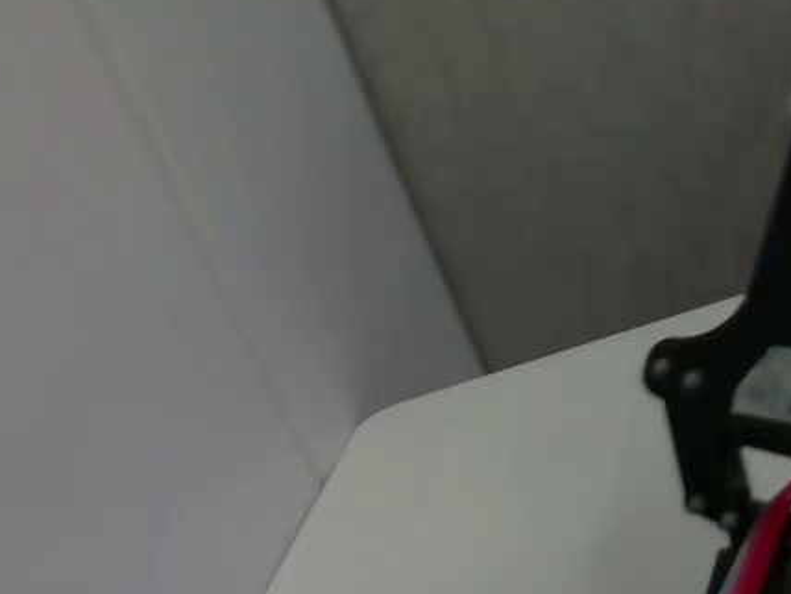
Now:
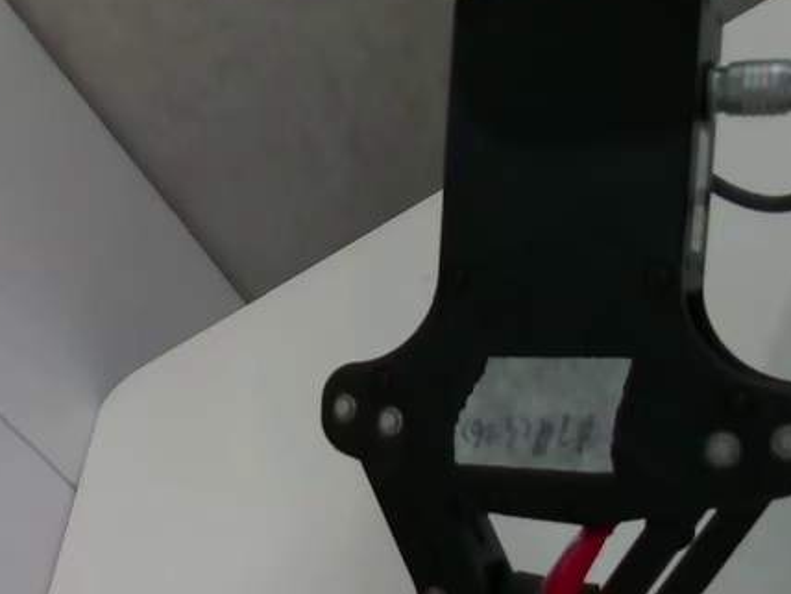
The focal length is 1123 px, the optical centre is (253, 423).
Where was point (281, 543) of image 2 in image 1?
[506, 539]
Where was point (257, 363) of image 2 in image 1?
[505, 409]
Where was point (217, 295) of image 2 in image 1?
[463, 369]
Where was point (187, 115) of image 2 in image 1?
[479, 208]
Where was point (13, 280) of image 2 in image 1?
[311, 305]
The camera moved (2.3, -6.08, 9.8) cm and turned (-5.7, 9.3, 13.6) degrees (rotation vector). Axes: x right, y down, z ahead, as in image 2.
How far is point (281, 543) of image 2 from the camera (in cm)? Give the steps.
In image 1: (506, 539)
Lens distortion: small
Without the rotation = (506, 539) rotated by (5.7, -9.3, -13.6) degrees = (327, 386)
Shift in y = 386 - 543 = -157 px
Pixels from centre = 386 - 423 = -37 px
Depth = (focal length × move down - pixels from centre × move ahead) / shift = (1123 × (-6.08) - (-37) × 9.8) / (-157) = (-6827.84 - (-362.6)) / (-157) = -6465.24 / (-157) = 41.2 cm
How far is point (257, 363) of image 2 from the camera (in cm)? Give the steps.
In image 1: (505, 409)
Lens distortion: small
Without the rotation = (505, 409) rotated by (5.7, -9.3, -13.6) degrees = (298, 262)
Shift in y = 262 - 363 = -101 px
Pixels from centre = 262 - 423 = -161 px
Depth = (focal length × move down - pixels from centre × move ahead) / shift = (1123 × (-6.08) - (-161) × 9.8) / (-101) = (-6827.84 - (-1577.8)) / (-101) = -5250.04 / (-101) = 52.0 cm
